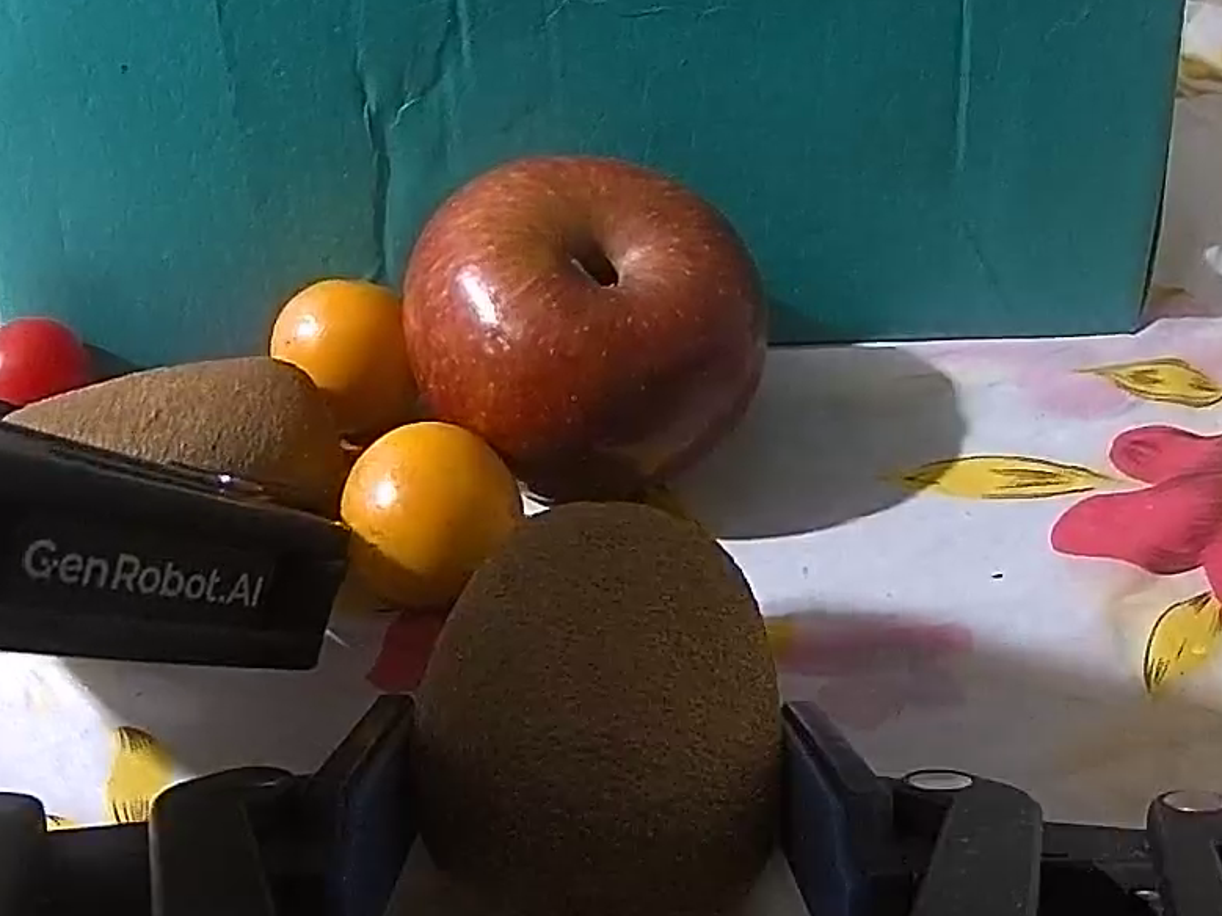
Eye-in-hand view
Determine whether the apple at column 579, row 300 is narrower than 3.1 centimetres. (Y/N)

N.

Which sits further from the lens, the orange at column 432, row 497 or the box at column 893, row 30?

The box.

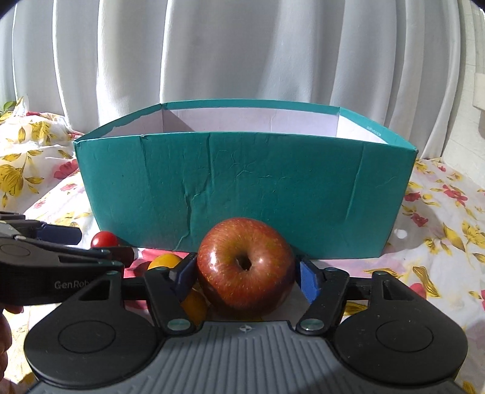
Determine whether the round red apple at column 245, row 262 is narrower than 10 centimetres. (Y/N)

Y.

Which sits further from the lens, the floral cloth at column 435, row 249 or the round red apple at column 245, row 262?

The floral cloth.

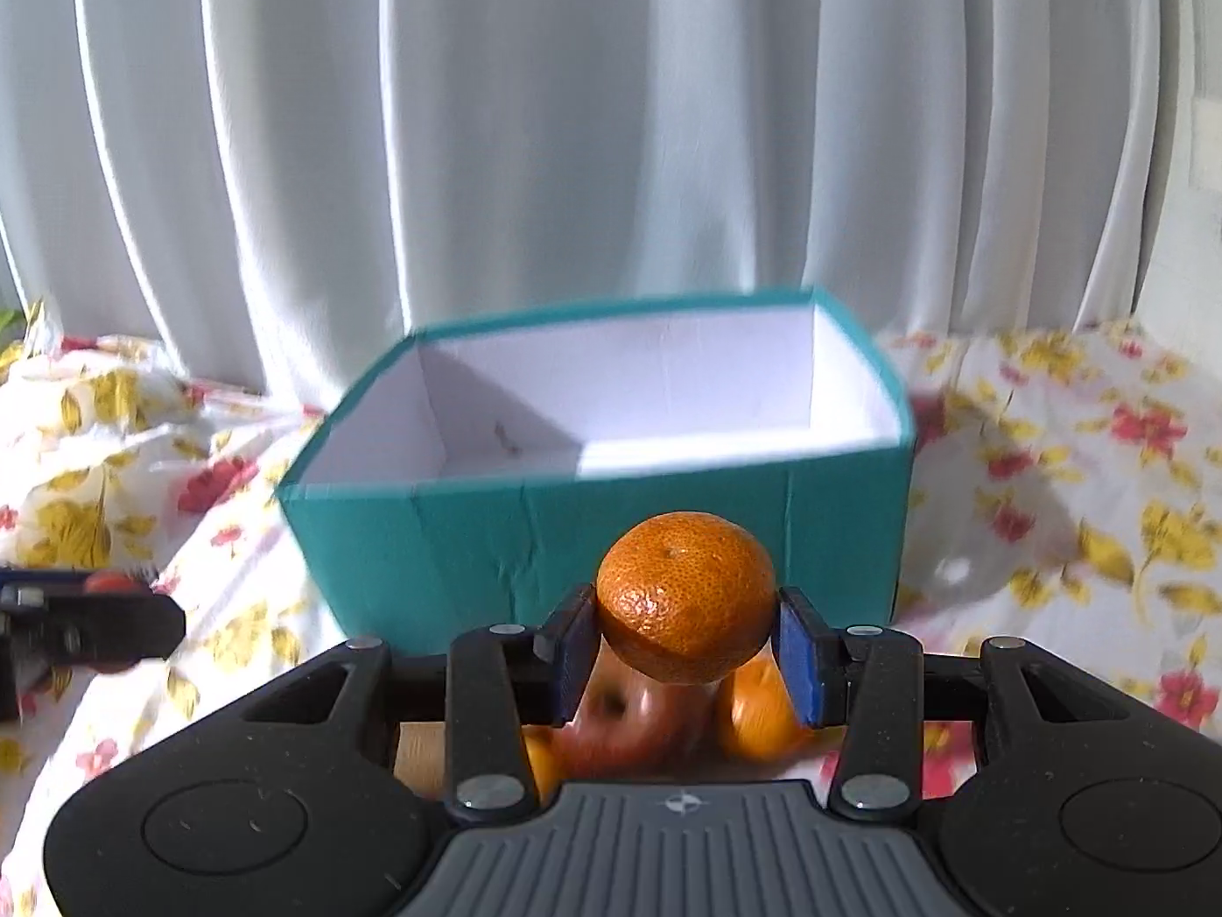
Determine whether the orange at column 685, row 587 is narrower than 1.7 centimetres. (Y/N)

N.

Which sits further from the lens, the teal box at column 403, row 527 or the orange at column 685, row 587?

The teal box.

